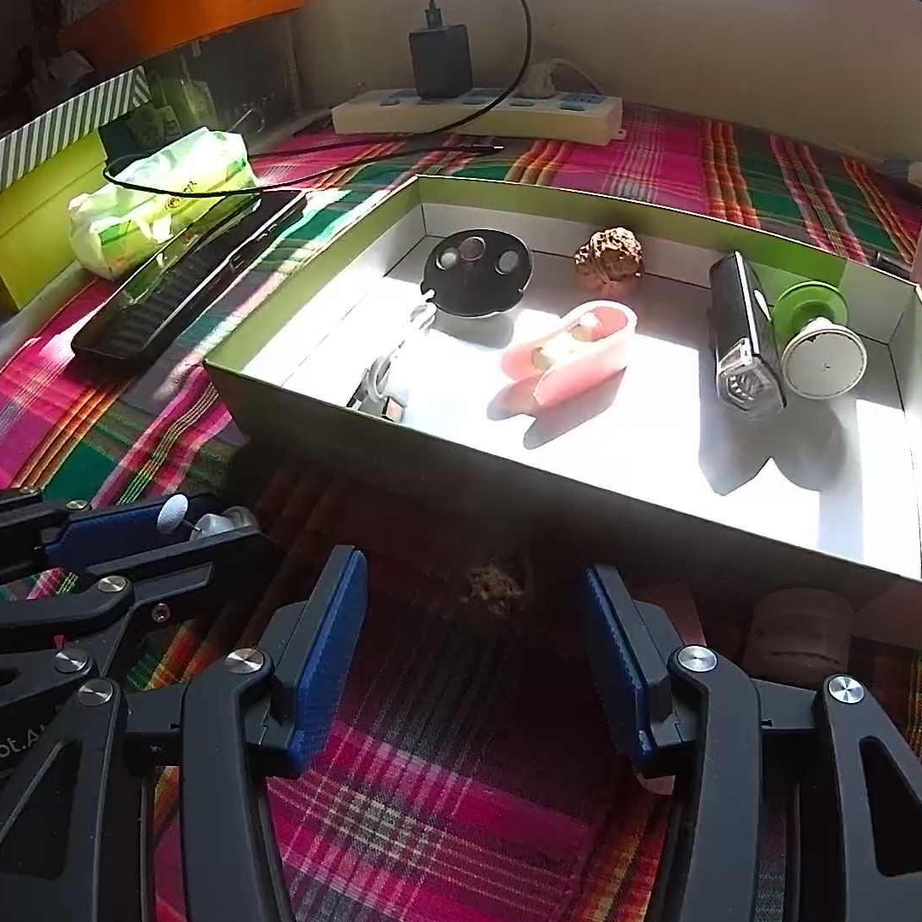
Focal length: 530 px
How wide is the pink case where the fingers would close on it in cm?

approx. 2.5 centimeters

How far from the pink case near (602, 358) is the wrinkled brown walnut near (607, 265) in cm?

approx. 4.6 centimeters

